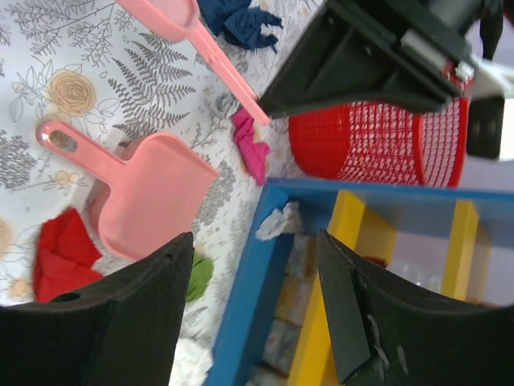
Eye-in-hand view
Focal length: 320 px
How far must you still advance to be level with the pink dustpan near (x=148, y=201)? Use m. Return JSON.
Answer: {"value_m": 0.143}
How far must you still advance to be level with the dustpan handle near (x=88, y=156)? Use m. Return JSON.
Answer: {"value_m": 0.124}
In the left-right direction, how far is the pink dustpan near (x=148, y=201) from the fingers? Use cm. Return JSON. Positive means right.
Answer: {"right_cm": -12.2}
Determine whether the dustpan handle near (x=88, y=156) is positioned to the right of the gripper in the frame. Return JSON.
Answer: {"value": false}
